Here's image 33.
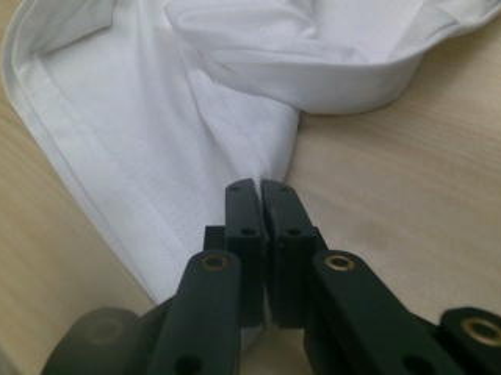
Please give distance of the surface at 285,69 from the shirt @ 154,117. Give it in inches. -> 2.4 in
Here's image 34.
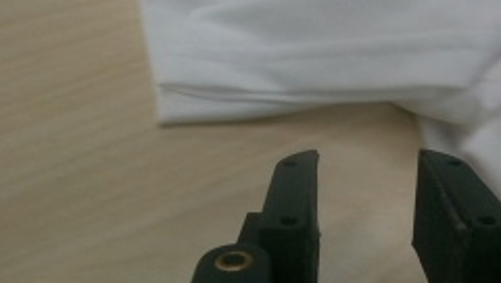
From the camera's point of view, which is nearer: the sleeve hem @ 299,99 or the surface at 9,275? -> The surface at 9,275
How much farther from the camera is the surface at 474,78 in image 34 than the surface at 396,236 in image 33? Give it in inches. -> 1.5 in
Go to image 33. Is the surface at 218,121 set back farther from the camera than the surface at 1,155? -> Nope
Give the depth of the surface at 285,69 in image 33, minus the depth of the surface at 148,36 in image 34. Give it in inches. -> -1.8 in
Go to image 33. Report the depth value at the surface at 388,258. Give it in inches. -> 4.3 in
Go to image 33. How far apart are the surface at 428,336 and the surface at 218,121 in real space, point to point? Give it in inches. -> 3.8 in
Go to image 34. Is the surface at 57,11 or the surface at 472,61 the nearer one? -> The surface at 472,61
